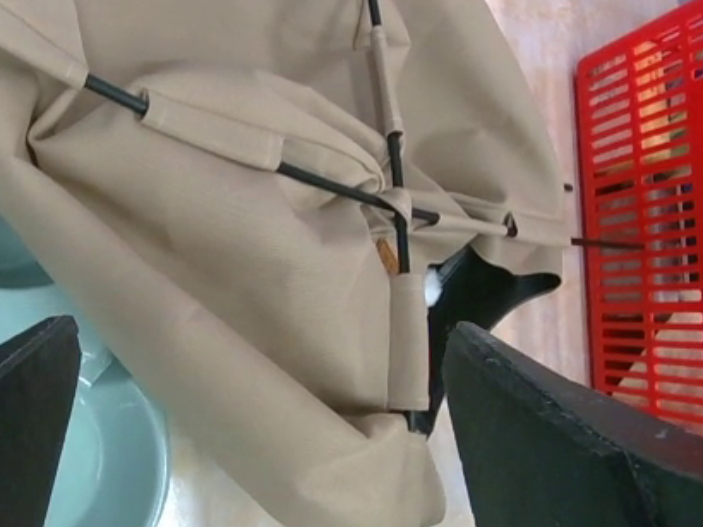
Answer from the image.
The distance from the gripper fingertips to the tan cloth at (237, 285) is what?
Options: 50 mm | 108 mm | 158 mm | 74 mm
158 mm
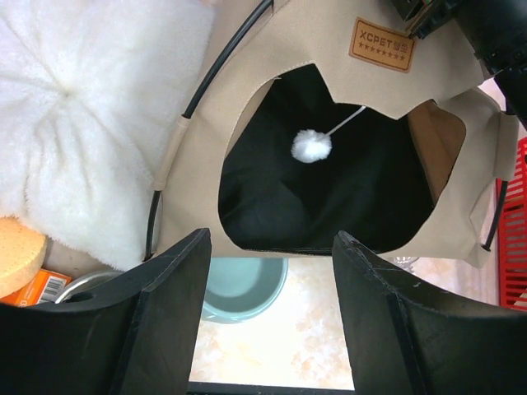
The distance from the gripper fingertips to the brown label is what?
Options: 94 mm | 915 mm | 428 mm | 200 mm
200 mm
